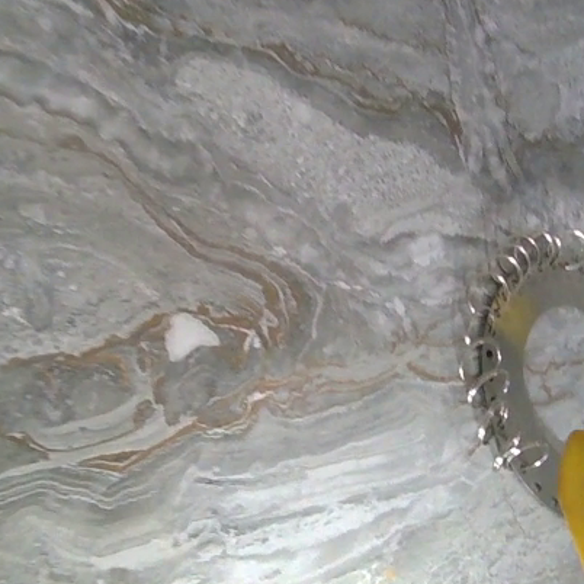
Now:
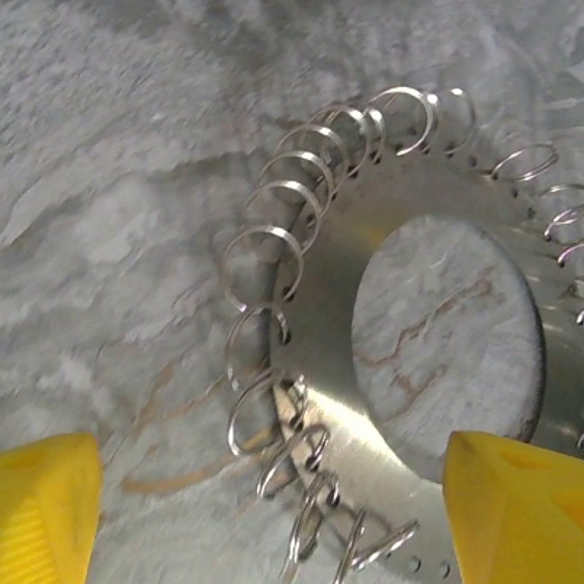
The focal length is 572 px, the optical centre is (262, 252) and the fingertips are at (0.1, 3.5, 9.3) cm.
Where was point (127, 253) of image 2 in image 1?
[428, 264]
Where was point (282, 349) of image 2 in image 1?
[489, 337]
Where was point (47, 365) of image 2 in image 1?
[389, 298]
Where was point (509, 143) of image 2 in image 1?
out of view
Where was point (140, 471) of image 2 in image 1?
[415, 362]
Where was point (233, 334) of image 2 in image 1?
[466, 322]
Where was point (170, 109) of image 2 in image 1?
[457, 208]
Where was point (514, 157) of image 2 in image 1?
out of view
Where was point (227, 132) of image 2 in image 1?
[480, 228]
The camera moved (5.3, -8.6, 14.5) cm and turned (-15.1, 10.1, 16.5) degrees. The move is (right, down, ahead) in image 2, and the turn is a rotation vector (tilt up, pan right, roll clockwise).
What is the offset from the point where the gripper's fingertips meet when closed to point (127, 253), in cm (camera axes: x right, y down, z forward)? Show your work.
Match in image 1: (428, 264)
Lens distortion: small
Without the rotation = (428, 264) rotated by (15.1, -10.1, -16.5) degrees = (303, 80)
Disparity in x = 303 − 127 = 176 px
Pixels from centre = 303 − 262 = 41 px
Depth = (focal length × move right − pixels from centre × move ahead) / disparity = (572 × 5.3 − 41 × 14.5) / 176 = (3031.6 − 594.5) / 176 = 2437.1 / 176 = 13.8 cm
Right of the camera = (x − centre x) × depth / focal length = (127 − 262) × 13.8 / 572 = -3.3 cm
Down from the camera = (y − centre y) × depth / focal length = (253 − 252) × 13.8 / 572 = 0.0 cm
Offset = (right, down, depth) − fingertips = (-3.3, 0.0, 13.8) − (0.1, 3.5, 9.3) = (-3.4, -3.5, 4.5) cm
Would closing now pinch that exact spot? no
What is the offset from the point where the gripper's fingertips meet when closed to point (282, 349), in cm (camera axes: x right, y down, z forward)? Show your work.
Match in image 1: (489, 337)
Lens distortion: small
Without the rotation = (489, 337) rotated by (15.1, -10.1, -16.5) degrees = (374, 135)
Disparity in y = 135 − 349 = -214 px
Pixels from centre = 135 − 252 = -117 px
Depth = (focal length × move down − pixels from centre × move ahead) / disparity = (572 × (-8.6) − (-117) × 14.5) / (-214) = (-4919.2 − (-1696.5)) / (-214) = -3222.7 / (-214) = 15.1 cm
Right of the camera = (x − centre x) × depth / focal length = (282 − 262) × 15.1 / 572 = 0.5 cm
Down from the camera = (y − centre y) × depth / focal length = (349 − 252) × 15.1 / 572 = 2.6 cm
Offset = (right, down, depth) − fingertips = (0.5, 2.6, 15.1) − (0.1, 3.5, 9.3) = (0.4, -0.9, 5.8) cm
Would closing now pinch that exact spot? no
